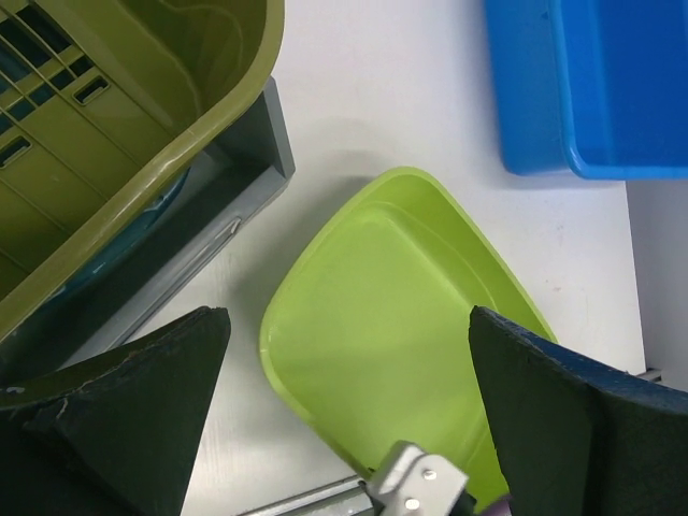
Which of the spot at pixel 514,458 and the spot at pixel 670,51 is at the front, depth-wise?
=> spot at pixel 514,458
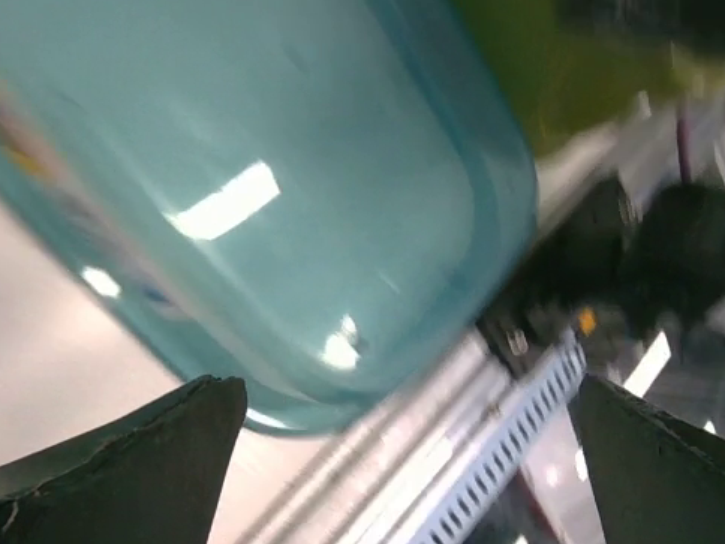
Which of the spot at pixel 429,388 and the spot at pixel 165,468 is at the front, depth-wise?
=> spot at pixel 165,468
